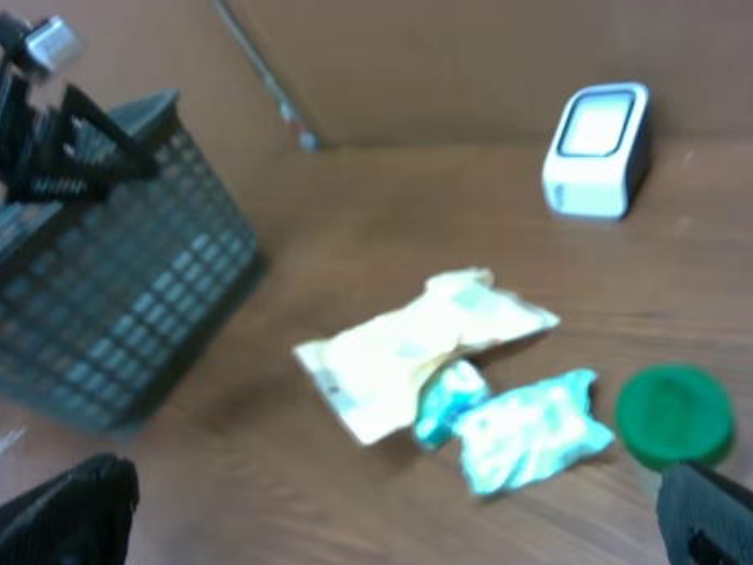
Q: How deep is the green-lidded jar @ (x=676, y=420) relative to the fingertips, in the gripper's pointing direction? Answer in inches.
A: 7.1 in
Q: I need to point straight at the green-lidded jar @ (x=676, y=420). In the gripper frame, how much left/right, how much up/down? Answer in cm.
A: right: 15.8 cm and down: 12.8 cm
